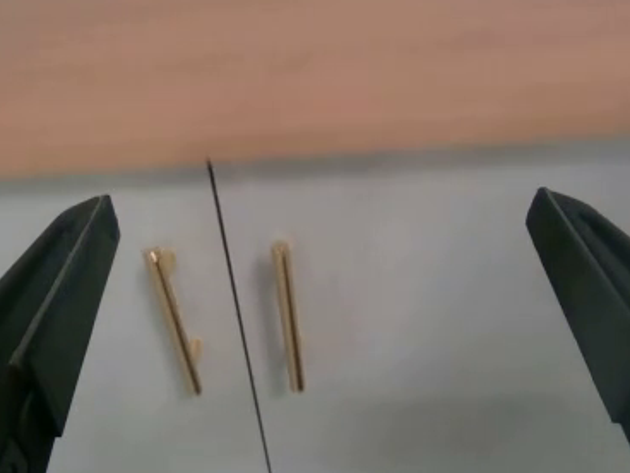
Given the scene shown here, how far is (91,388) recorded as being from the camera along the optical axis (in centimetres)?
45.3

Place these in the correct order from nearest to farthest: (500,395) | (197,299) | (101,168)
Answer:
1. (101,168)
2. (197,299)
3. (500,395)

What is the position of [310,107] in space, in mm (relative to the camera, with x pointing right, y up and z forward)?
(-3, 77, 333)

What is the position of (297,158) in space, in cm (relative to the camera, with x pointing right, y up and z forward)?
(-1.1, 4.3, 30.8)

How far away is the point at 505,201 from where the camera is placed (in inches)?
13.56

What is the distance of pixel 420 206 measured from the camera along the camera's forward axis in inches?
13.46

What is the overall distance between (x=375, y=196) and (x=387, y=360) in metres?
0.172

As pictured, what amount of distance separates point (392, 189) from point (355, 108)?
52mm

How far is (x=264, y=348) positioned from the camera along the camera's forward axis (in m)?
0.433

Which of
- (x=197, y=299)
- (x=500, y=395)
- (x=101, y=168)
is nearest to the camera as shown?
(x=101, y=168)

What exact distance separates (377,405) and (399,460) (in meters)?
0.113

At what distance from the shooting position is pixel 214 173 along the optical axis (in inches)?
12.39

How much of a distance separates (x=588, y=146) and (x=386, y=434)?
334 mm

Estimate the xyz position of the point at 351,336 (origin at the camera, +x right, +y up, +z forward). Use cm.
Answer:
(2.7, -7.6, 42.8)

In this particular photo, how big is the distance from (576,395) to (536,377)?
0.053 m

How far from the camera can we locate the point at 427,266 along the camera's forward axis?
0.379m

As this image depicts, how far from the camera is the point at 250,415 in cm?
50.0

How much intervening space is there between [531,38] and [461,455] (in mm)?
398

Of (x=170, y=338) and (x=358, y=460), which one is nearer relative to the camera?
(x=170, y=338)

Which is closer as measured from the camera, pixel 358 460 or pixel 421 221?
pixel 421 221

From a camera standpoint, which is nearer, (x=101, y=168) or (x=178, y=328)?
(x=101, y=168)

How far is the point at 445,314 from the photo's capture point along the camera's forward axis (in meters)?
0.415

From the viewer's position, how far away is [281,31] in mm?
441
